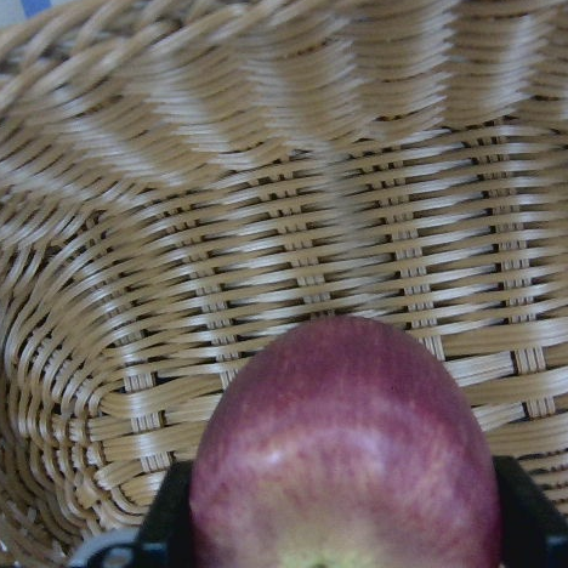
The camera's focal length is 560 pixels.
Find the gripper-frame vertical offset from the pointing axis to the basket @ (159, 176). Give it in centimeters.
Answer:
8.6 centimetres up
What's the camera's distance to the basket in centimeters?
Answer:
17.3 centimetres
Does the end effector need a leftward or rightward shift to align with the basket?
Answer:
left
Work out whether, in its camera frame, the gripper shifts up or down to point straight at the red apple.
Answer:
up
